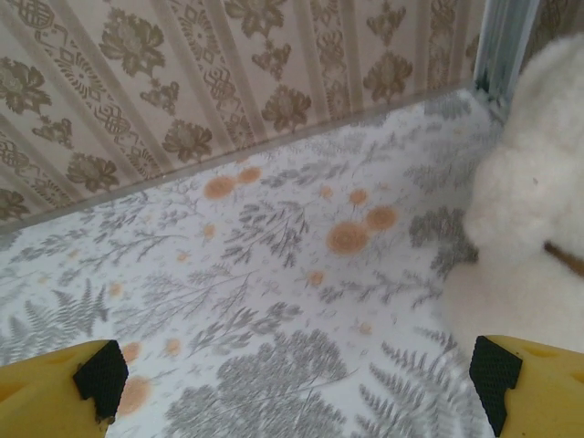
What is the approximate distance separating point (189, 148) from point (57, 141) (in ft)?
0.526

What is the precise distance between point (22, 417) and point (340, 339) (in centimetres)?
26.1

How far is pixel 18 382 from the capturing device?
69 millimetres

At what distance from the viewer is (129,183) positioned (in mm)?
514

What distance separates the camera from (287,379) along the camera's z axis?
287 mm

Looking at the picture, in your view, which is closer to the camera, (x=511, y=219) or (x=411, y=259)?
(x=511, y=219)

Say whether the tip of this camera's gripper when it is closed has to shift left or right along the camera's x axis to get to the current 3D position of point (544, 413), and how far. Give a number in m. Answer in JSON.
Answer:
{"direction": "right", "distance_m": 0.047}

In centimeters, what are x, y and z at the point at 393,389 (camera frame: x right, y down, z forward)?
(7.4, 12.8, 26.6)

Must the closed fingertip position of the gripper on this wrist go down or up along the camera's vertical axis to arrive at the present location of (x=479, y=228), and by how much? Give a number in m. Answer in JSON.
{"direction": "up", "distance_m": 0.031}

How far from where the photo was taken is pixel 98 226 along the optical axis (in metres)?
0.453

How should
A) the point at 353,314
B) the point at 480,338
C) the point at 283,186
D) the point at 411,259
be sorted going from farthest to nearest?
the point at 283,186, the point at 411,259, the point at 353,314, the point at 480,338

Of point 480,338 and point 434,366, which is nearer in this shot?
point 480,338

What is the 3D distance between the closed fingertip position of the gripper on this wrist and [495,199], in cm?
13.1

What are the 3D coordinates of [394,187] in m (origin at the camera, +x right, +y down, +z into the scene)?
(0.108, -0.034, 0.387)

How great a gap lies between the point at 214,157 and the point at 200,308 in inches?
9.47

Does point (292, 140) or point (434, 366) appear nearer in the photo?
point (434, 366)

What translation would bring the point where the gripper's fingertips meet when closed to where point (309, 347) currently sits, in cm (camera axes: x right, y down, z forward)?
(1.1, 7.3, 20.6)

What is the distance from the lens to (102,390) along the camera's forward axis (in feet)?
0.274

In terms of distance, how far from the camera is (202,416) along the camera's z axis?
0.283 meters

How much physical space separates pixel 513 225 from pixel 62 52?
0.444m

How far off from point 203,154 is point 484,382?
47.0 cm

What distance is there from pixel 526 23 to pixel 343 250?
0.348 metres

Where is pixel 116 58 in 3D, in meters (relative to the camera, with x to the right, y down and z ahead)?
(-0.197, -0.176, 0.389)

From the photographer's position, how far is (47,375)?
69 mm

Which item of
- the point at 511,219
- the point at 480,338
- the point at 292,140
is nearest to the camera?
the point at 480,338

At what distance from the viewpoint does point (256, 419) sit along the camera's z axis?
274 mm

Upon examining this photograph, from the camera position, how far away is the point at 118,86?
411 millimetres
